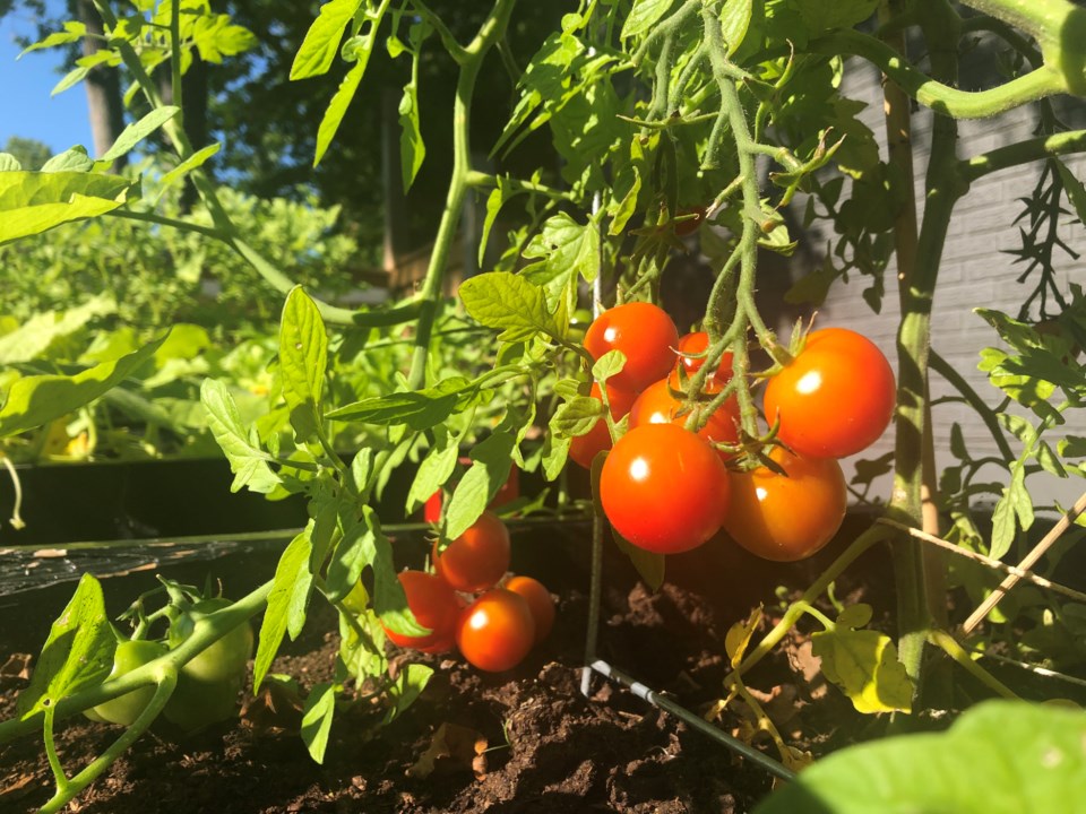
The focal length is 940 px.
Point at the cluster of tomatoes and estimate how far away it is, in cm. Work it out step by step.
Position in the image: (699, 464)
Edge pixels: (577, 436), (876, 439)
Apparent size = sqrt((876 - 577)^2 + (439 - 436)^2) = 299 px
Physical size: about 8.9 cm
Depth = focal length * physical size / apparent size = 940 * 8.9 / 299 = 28.0 cm
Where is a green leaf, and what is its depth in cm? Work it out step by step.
Position in the image: (284, 603)
Edge pixels: (255, 691), (311, 521)
Apparent size = sqrt((311 - 255)^2 + (691 - 521)^2) = 179 px
Physical size: about 5.6 cm
Depth = focal length * physical size / apparent size = 940 * 5.6 / 179 = 29.4 cm
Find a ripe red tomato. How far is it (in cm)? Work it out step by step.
Position in the image: (833, 395)
Edge pixels: (787, 444), (877, 347)
Apparent size = sqrt((877 - 787)^2 + (444 - 347)^2) = 132 px
Physical size: about 3.8 cm
Depth = focal length * physical size / apparent size = 940 * 3.8 / 132 = 27.1 cm
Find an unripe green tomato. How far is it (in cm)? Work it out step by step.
Position in the image: (218, 650)
Edge pixels: (184, 612), (241, 675)
Apparent size = sqrt((241 - 184)^2 + (675 - 612)^2) = 85 px
Physical size: about 3.3 cm
Depth = focal length * physical size / apparent size = 940 * 3.3 / 85 = 36.5 cm
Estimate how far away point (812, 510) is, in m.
0.279
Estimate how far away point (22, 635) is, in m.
0.434
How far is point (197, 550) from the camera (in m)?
0.442
